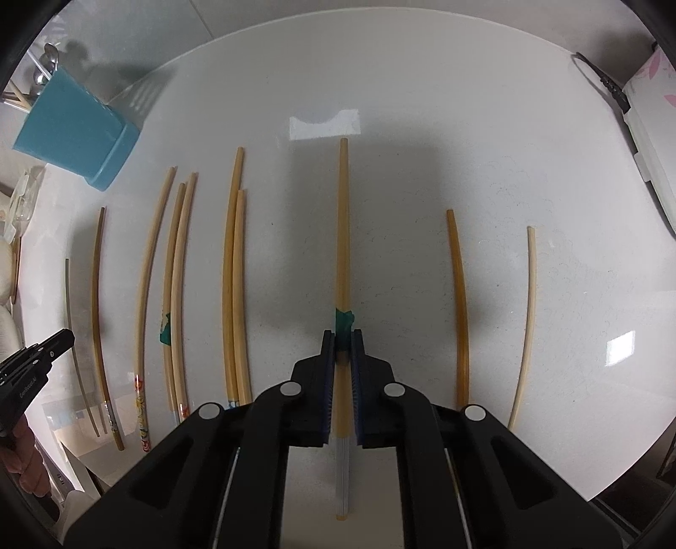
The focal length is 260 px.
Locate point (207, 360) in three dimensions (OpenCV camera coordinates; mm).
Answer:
(-87, 54, 142)

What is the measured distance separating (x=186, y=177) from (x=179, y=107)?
94 mm

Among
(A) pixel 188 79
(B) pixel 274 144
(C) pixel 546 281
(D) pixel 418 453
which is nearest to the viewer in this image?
(D) pixel 418 453

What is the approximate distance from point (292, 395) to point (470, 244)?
0.397 ft

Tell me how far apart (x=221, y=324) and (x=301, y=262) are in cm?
6.3

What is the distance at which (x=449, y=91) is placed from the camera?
14.8 centimetres

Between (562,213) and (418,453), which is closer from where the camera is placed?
(418,453)

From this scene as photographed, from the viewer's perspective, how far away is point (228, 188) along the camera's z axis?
0.503 feet

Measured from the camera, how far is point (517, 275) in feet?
0.430

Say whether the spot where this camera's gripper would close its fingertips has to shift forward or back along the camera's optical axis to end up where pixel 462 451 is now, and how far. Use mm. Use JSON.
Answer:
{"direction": "back", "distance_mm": 71}

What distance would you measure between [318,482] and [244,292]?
0.131m

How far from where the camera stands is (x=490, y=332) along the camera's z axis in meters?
0.130

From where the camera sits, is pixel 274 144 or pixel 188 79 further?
pixel 188 79

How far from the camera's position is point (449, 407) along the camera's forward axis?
12.7 cm

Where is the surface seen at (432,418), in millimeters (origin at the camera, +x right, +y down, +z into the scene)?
(25, 42, 64)

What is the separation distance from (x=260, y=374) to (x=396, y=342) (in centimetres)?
8.0

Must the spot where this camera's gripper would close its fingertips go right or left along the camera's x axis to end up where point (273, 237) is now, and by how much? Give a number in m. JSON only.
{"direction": "left", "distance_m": 0.043}

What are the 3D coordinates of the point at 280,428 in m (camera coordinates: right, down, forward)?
(-0.018, 0.043, 0.061)

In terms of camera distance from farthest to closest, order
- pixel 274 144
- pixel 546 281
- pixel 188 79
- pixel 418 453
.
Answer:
pixel 188 79
pixel 274 144
pixel 546 281
pixel 418 453

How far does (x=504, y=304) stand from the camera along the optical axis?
0.428 ft

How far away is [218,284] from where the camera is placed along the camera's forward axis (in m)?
0.147

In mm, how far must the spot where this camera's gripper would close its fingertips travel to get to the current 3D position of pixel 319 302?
28

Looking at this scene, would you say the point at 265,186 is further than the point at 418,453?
Yes

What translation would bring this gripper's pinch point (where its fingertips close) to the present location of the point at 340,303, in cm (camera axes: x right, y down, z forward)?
(-0.3, -2.1, 0.8)

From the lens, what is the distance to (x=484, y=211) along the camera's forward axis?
0.137 meters

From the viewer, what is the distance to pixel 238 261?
14.5cm

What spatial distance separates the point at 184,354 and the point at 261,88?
208 mm
